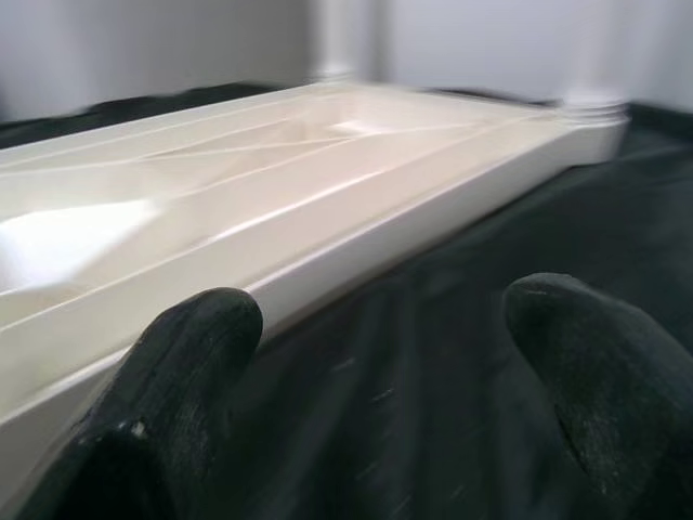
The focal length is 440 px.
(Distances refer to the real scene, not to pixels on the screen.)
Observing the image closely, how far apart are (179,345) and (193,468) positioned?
1.9 centimetres

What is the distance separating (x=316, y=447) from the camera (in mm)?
140

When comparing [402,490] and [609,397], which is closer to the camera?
[609,397]

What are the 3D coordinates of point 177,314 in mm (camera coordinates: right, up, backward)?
(-30, -11, -77)

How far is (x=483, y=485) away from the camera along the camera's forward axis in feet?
0.411

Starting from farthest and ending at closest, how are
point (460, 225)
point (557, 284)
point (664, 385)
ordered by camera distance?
point (460, 225), point (557, 284), point (664, 385)

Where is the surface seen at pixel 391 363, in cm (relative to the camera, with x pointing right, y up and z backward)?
(1.7, -4.2, -16.9)

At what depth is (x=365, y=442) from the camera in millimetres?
141

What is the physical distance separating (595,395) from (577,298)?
0.017 metres

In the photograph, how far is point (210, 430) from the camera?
0.241 ft

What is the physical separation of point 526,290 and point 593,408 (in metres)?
0.027

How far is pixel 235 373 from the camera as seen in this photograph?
0.086m

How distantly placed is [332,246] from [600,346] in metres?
0.132

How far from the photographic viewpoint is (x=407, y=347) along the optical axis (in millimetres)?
175

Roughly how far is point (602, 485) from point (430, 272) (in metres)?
0.148

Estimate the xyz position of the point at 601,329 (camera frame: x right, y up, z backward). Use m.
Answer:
(0.041, -0.012, -0.071)

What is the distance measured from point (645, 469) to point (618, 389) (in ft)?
0.037

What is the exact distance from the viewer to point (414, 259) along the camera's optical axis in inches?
8.94

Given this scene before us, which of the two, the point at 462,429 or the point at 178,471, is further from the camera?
the point at 462,429

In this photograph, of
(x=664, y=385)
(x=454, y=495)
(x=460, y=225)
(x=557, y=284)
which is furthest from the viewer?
(x=460, y=225)

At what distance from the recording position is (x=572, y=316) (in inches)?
3.04

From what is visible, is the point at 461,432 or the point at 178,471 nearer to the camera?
the point at 178,471

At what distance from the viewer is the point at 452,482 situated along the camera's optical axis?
0.127 metres
